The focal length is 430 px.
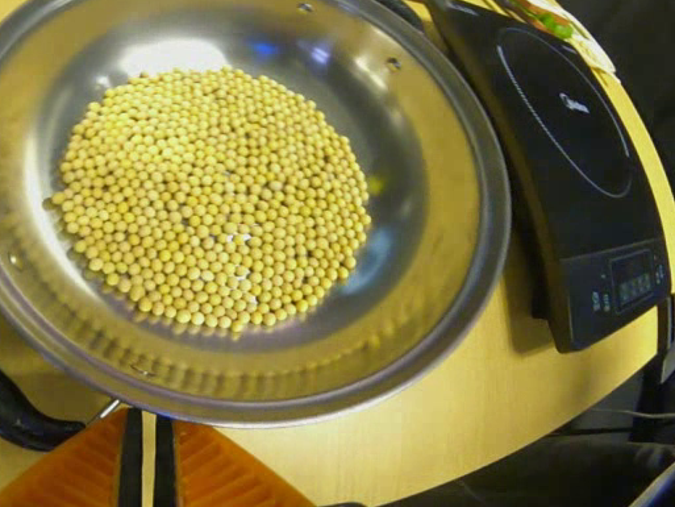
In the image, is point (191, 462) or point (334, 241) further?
point (334, 241)

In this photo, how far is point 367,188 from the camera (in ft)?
0.820

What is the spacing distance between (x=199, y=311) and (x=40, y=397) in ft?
0.303

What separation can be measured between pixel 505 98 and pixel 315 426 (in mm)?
295

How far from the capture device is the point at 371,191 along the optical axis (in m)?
0.250

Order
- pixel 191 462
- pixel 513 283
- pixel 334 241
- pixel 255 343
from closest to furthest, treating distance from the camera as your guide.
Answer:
pixel 191 462, pixel 255 343, pixel 334 241, pixel 513 283

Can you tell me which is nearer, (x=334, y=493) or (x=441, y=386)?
(x=334, y=493)

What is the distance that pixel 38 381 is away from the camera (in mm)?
158

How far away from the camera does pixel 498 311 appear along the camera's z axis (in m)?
0.296

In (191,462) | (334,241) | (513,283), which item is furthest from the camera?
(513,283)

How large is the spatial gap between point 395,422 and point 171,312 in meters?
0.152

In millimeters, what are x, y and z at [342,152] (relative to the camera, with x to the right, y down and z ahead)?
(6, -67, 250)

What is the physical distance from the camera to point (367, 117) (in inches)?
10.09

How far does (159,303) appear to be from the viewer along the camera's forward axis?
0.175 metres

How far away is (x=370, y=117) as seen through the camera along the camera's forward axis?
25.6 cm

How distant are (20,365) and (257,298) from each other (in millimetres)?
122

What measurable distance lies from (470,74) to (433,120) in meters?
0.127

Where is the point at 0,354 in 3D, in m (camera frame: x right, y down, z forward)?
(-0.153, 0.061, 0.151)

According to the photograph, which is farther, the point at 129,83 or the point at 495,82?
the point at 495,82

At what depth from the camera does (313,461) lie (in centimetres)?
20.8

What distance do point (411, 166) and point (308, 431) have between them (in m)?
0.176

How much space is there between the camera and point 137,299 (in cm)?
17.1

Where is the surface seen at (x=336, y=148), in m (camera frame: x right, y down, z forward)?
(0.002, -0.069, 0.249)
